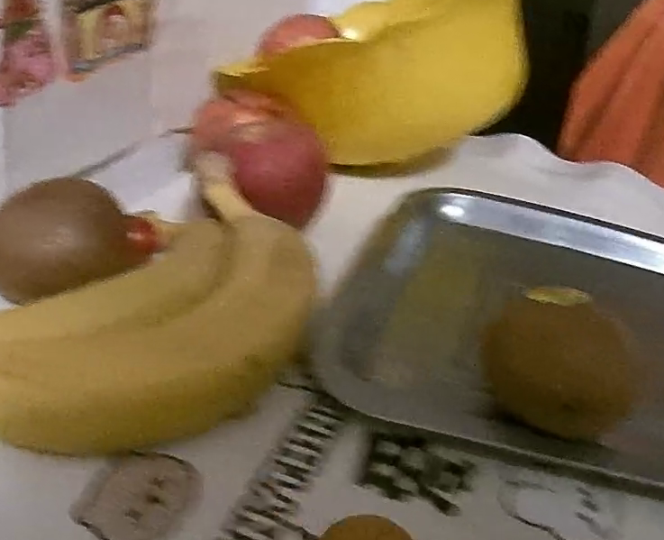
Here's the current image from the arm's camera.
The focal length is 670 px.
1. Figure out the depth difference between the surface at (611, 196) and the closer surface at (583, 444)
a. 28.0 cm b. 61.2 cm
a
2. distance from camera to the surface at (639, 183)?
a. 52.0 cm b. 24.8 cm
a
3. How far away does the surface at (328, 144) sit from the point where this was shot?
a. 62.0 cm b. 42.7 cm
b
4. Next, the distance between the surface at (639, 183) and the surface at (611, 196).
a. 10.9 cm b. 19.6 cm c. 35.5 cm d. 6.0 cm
d
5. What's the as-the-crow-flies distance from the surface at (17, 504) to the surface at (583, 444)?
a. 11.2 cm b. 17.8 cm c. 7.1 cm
b
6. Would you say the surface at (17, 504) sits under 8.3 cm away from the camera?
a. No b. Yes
a
